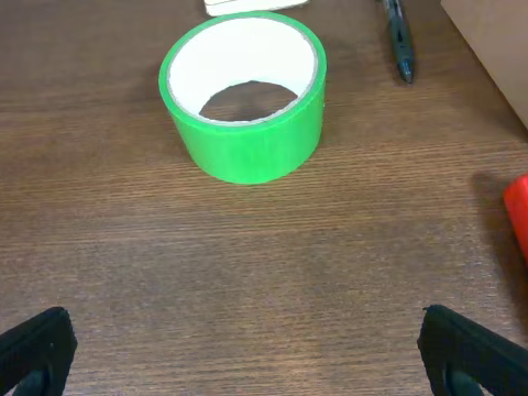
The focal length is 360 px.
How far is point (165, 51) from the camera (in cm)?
27.4
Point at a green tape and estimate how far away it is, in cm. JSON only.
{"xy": [244, 47], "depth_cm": 22.3}
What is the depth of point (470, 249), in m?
0.179
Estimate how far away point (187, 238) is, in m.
0.201
